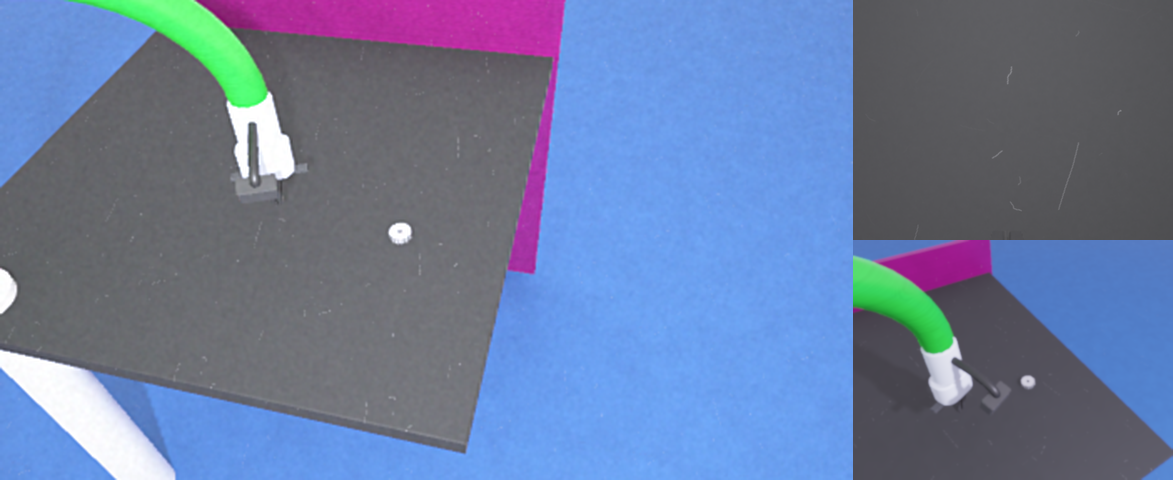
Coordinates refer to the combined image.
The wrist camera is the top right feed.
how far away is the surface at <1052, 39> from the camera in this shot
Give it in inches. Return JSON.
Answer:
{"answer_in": 6}
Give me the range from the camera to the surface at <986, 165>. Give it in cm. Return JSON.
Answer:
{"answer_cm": 18}
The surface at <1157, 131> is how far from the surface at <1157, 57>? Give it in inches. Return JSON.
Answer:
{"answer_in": 2}
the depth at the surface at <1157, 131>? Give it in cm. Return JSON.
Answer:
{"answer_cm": 17}
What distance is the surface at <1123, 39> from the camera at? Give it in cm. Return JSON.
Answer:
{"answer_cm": 16}
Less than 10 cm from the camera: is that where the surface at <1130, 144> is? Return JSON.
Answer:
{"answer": false}
